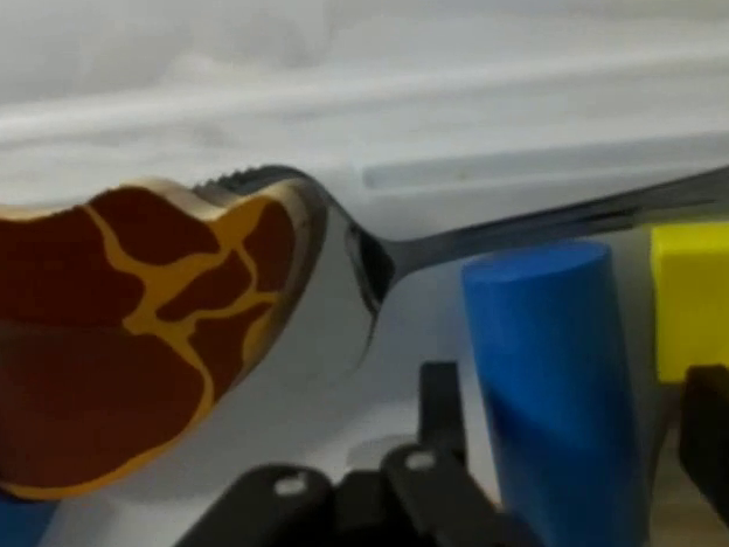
Question: The lunchbox located at (138, 61) is how far from the camera?
(A) 37.3 centimetres (B) 18.9 centimetres
Answer: B

Question: So which is further, the spot at pixel (559, 361) or the spot at pixel (191, 129)?
(A) the spot at pixel (559, 361) (B) the spot at pixel (191, 129)
Answer: B

Question: Please give distance of the spot at pixel (244, 59) from the lunchbox located at (138, 61).
(A) 2.3 centimetres (B) 3.5 centimetres
Answer: A

Question: The spot at pixel (244, 59) is how far from the camera?
(A) 35.2 centimetres (B) 9.8 centimetres (C) 18.6 centimetres (D) 66.7 centimetres
Answer: C

Question: I'd like the distance from the camera to the spot at pixel (111, 182).
(A) 64.7 centimetres (B) 117.8 centimetres (C) 35.5 centimetres (D) 19.5 centimetres
Answer: D

